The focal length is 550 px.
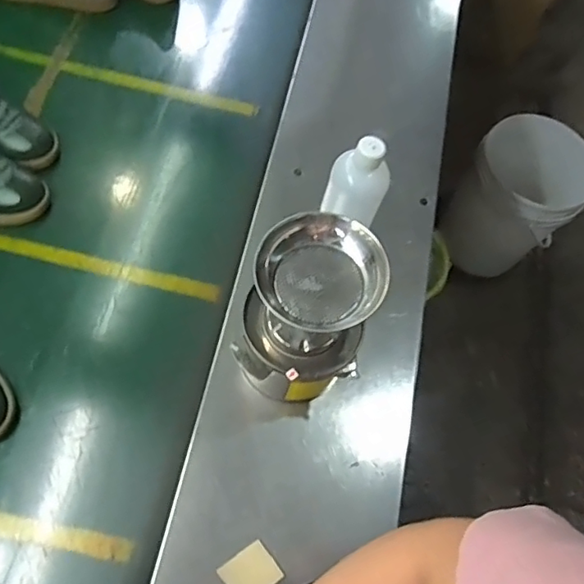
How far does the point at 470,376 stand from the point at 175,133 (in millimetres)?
1056

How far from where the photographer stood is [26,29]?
3.498ft

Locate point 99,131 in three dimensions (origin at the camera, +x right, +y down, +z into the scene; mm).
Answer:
(-311, -251, 901)

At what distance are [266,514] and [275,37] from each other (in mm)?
802

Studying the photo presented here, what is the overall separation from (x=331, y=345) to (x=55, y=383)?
357 millimetres

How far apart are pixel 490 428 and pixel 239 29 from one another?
1163 mm

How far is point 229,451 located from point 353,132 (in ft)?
1.798

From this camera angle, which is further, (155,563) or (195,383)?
(195,383)

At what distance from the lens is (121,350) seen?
725mm

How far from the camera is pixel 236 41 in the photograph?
100.9 cm

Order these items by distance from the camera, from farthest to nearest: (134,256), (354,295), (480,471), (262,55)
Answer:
(480,471)
(262,55)
(134,256)
(354,295)

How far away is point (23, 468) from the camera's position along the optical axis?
2.080ft

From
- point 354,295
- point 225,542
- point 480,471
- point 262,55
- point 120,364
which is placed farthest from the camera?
point 480,471

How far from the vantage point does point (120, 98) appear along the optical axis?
0.933 m

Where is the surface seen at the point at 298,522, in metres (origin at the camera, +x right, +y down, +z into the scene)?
(0.007, 0.274, 0.620)

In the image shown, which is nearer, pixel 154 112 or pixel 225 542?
pixel 225 542

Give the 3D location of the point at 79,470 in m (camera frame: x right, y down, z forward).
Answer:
(-0.259, 0.222, 0.647)

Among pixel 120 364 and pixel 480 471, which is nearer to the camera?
pixel 120 364

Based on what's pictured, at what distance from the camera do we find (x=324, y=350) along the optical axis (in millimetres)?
603

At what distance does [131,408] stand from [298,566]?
281 mm

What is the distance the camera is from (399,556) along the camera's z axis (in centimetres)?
39.9

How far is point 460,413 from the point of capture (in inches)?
58.96

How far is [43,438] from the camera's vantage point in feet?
2.154
